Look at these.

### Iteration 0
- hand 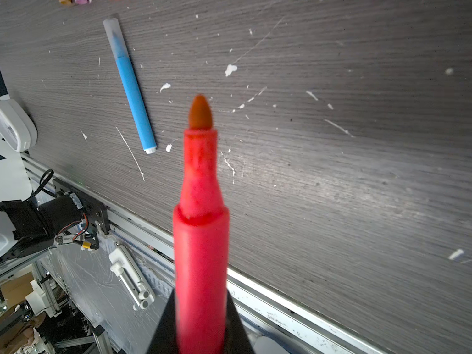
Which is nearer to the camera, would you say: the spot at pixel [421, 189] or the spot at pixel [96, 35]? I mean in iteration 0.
the spot at pixel [421, 189]
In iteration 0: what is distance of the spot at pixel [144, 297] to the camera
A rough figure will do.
about 0.34m

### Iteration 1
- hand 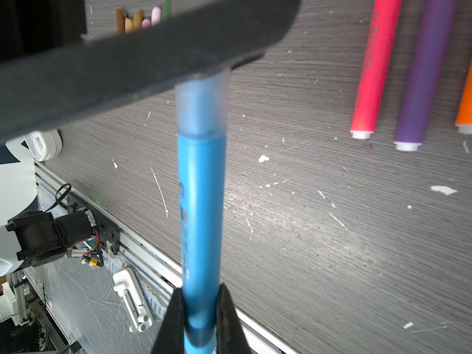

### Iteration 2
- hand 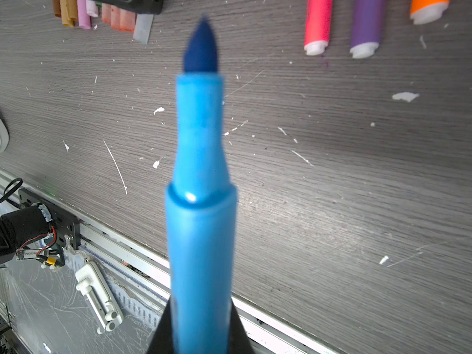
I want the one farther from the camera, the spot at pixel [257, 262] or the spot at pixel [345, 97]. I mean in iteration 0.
the spot at pixel [257, 262]
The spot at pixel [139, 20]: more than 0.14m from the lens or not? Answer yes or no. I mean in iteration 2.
yes
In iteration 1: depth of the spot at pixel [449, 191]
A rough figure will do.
about 0.19m
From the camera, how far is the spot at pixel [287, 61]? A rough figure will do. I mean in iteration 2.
about 0.18m
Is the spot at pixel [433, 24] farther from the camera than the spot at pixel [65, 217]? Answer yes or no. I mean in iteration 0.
no
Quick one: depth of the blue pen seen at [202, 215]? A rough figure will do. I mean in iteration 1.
about 0.06m
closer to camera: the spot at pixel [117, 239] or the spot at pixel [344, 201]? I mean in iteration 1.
the spot at pixel [344, 201]
